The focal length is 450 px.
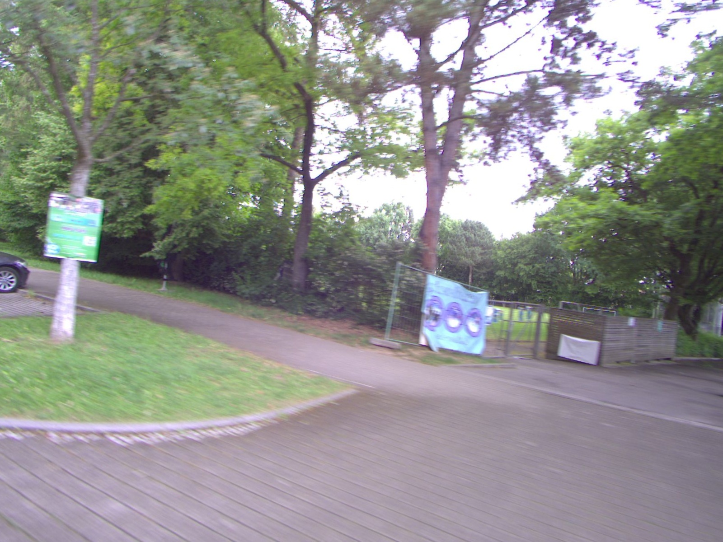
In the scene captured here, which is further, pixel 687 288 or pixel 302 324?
pixel 687 288

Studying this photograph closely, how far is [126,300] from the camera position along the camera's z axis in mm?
11192

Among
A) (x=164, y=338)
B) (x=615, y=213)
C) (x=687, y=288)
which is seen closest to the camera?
(x=164, y=338)

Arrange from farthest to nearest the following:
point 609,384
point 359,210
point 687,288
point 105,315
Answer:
point 687,288 → point 359,210 → point 609,384 → point 105,315

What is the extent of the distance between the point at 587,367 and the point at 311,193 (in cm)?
990

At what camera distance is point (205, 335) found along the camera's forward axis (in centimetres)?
826

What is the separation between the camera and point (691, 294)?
2391 cm

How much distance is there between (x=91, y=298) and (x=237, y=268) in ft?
23.1

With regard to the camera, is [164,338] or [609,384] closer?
[164,338]

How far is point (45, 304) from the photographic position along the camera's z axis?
9255 millimetres

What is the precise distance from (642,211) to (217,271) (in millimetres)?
17570

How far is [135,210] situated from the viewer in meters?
15.4

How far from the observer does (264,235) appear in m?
15.9

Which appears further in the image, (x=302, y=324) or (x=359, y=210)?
(x=359, y=210)

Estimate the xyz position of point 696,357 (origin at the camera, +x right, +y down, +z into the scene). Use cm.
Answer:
(1647, 410, 2270)

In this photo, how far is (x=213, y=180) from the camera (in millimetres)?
9677

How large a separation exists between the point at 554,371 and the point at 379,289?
5.14 m

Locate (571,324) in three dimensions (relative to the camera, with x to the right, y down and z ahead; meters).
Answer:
(7.06, 1.73, 15.36)

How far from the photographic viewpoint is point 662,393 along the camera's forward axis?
33.2ft

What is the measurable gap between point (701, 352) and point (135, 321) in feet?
87.3

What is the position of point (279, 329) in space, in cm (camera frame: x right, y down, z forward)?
(-198, 137, 1063)

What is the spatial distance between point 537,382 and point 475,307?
3.58m

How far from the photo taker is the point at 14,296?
985 centimetres
